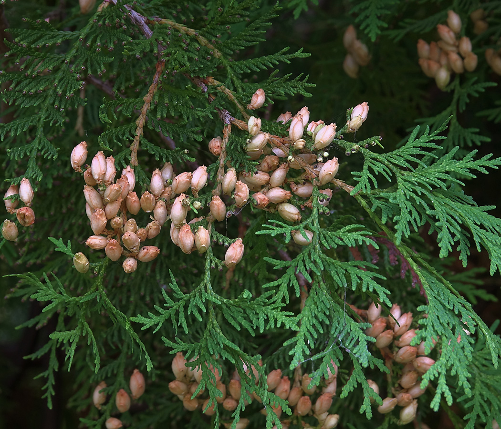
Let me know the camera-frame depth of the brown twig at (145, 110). Approximately 23.4 centimetres.
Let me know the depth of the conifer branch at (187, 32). Approximately 24.3 centimetres.
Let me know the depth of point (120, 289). Approximately 27.9 centimetres.
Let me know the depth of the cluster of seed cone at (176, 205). Approximately 21.9 centimetres.
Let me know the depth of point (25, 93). Approximately 23.9 centimetres.
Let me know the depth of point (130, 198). Approximately 22.1 centimetres.
